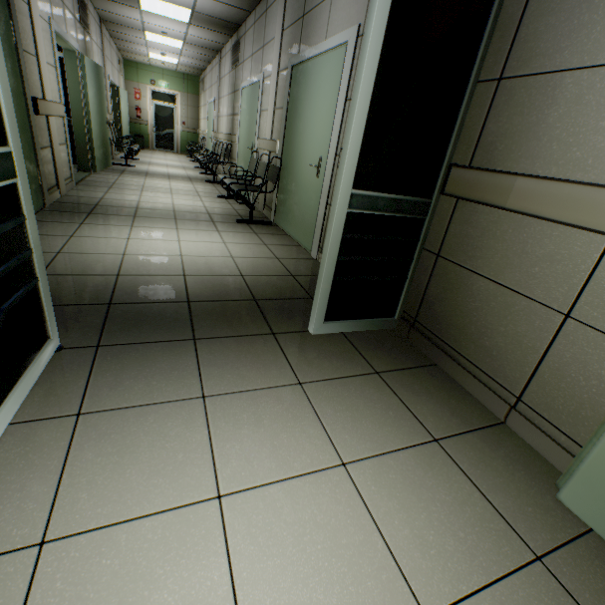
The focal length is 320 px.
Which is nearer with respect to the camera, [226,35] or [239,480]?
[239,480]

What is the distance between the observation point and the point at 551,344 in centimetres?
150

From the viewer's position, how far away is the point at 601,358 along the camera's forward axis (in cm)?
133

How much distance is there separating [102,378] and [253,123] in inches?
231

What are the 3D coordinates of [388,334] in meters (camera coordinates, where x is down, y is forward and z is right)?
(0.24, 2.37, 0.63)

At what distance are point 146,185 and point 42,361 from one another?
5.77m

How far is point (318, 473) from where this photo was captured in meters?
1.26

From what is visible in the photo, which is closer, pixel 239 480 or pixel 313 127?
pixel 239 480

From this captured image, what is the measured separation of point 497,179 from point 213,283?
6.89 feet

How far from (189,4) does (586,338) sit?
8280 mm

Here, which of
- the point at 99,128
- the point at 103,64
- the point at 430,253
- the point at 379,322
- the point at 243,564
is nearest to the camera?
the point at 243,564

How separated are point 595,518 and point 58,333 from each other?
2.48 m

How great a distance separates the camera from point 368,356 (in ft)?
6.77

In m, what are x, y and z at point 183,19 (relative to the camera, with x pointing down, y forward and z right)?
(-6.27, 6.97, -2.63)

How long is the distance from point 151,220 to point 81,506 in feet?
12.3

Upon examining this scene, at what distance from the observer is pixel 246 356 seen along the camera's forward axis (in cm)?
186

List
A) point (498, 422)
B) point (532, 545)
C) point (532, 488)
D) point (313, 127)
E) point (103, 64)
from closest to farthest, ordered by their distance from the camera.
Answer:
point (532, 545) < point (532, 488) < point (498, 422) < point (313, 127) < point (103, 64)

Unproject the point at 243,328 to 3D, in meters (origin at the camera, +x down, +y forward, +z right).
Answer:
(0.17, 2.13, -0.39)

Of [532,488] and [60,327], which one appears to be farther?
[60,327]

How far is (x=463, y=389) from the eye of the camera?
6.27ft

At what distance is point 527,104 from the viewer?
155cm

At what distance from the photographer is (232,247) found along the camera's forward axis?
364 cm

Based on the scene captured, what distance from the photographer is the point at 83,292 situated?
222 cm
